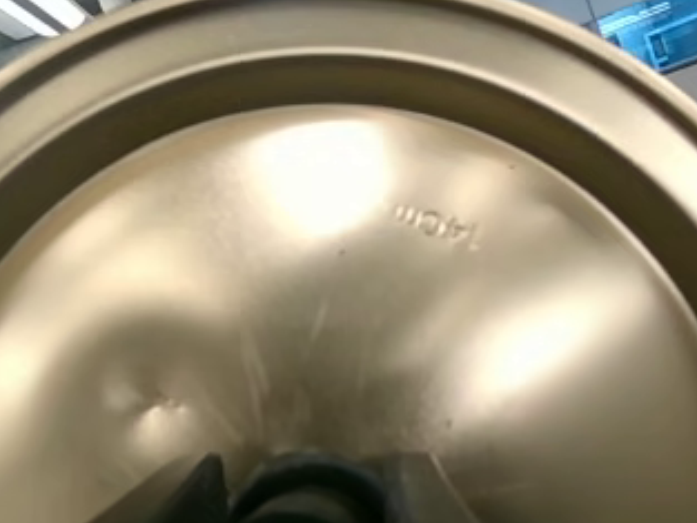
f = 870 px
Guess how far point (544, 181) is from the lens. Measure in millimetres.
Estimated at 145 mm.
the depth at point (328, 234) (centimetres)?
Close to 14.7 cm.
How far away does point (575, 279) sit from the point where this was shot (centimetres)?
14.3 cm.
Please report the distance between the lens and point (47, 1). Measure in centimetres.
Depth: 353.7 cm.
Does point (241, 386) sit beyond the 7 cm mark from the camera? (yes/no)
yes
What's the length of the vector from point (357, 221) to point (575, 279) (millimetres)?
The distance is about 38 mm.
